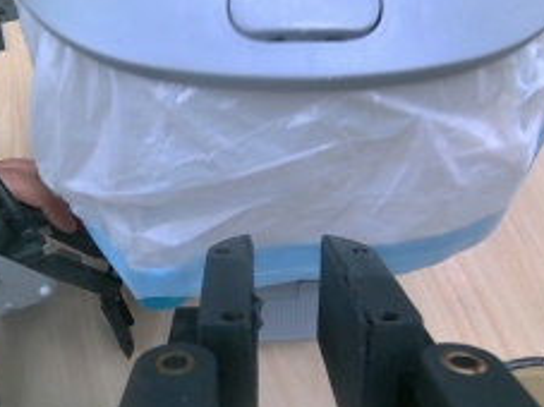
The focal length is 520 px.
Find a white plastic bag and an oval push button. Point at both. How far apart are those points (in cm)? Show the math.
White plastic bag: at (188, 166), depth ≈ 15.9 cm
Oval push button: at (286, 5), depth ≈ 13.9 cm
Offset in the image plane ≈ 4.9 cm
Depth offset = 15.9 - 13.9 = 2.0 cm
Total distance = sqrt(offset in the image plane^2 + depth offset^2) = sqrt(4.9^2 + 2.0^2) = 5.3 cm
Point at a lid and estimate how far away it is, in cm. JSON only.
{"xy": [315, 25], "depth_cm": 13.7}
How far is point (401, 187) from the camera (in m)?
0.170
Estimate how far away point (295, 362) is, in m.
0.347
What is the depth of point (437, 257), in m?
0.196
